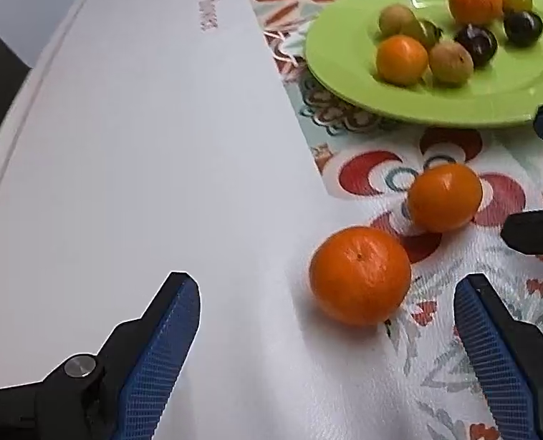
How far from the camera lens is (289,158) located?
0.828ft

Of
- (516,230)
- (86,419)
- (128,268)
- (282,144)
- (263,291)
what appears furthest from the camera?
(282,144)

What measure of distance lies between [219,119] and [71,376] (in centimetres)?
24.0

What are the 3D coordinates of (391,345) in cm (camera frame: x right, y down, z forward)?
(4.7, 5.2, 16.9)

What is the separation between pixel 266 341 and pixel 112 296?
93mm

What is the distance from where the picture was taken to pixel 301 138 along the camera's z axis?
0.856ft

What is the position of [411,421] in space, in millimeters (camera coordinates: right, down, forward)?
(50, 77, 148)

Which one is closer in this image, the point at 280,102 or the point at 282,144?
the point at 282,144

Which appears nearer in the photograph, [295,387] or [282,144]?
[295,387]

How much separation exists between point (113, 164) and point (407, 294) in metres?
0.221

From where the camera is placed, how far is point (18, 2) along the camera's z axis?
1202 millimetres

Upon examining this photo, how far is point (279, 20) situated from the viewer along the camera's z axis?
0.371m

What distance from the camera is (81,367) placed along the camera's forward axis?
0.271ft

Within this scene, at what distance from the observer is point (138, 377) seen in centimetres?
8.5

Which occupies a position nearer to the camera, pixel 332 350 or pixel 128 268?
pixel 332 350

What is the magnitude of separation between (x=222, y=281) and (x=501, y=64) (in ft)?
0.720

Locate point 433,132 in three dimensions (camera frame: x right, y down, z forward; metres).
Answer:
(0.091, -0.049, 0.234)

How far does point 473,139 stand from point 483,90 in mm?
40

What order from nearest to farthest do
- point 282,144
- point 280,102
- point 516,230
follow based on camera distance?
point 516,230 → point 282,144 → point 280,102

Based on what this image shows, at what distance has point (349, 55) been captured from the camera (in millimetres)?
281

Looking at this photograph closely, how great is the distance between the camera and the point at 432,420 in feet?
0.477

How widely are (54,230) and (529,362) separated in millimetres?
282

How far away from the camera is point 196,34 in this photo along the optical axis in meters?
0.400
